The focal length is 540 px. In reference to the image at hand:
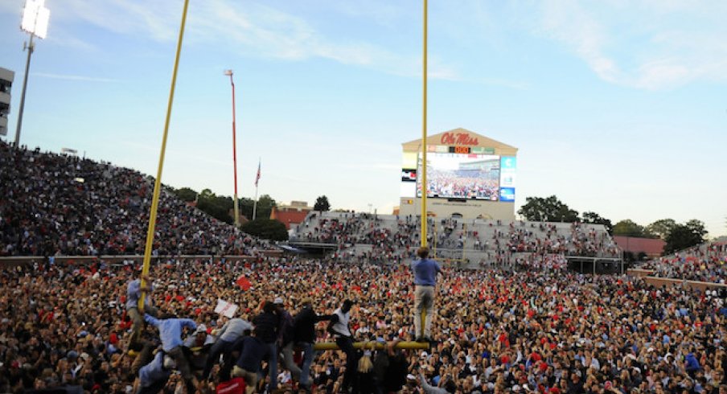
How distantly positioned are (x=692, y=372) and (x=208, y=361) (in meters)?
11.8

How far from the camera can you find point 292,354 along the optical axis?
8.03m

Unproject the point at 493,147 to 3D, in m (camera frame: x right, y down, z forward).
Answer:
(14.16, -5.39, 58.34)

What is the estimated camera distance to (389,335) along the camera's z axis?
47.4 feet

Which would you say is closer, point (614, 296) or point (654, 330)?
point (654, 330)

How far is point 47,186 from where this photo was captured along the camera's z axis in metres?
34.2

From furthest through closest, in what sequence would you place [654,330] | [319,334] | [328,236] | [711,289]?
[328,236] → [711,289] → [654,330] → [319,334]

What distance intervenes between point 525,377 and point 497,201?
48399 millimetres

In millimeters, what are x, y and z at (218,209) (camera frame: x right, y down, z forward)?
(-20832, 1789, 76812)

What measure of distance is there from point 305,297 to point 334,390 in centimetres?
230

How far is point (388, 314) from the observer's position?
704 inches

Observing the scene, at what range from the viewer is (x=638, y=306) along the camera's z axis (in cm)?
2305

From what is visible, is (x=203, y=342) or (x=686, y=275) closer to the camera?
(x=203, y=342)

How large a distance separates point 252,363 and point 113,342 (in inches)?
232

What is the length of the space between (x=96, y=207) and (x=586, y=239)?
44.8 metres

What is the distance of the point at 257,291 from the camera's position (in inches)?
808

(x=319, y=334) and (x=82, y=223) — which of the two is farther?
(x=82, y=223)

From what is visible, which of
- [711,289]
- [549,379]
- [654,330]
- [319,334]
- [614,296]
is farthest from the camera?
[711,289]

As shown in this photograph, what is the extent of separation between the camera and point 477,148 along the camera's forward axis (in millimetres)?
58594

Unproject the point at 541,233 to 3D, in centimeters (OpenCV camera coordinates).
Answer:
(1874, 385, 5631)

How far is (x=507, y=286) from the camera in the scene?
29.8 meters

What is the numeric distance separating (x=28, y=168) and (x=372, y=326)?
2905 centimetres

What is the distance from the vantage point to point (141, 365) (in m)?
8.23
